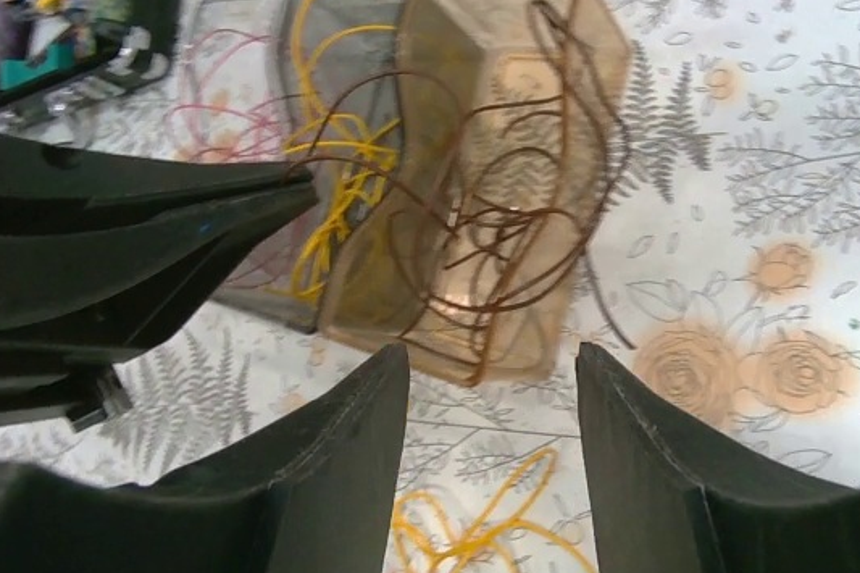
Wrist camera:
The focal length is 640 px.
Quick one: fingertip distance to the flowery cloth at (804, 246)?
14.5 centimetres
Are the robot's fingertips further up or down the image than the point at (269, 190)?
down
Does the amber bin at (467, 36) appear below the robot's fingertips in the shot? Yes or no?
no
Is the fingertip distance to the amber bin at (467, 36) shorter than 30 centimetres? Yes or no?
yes
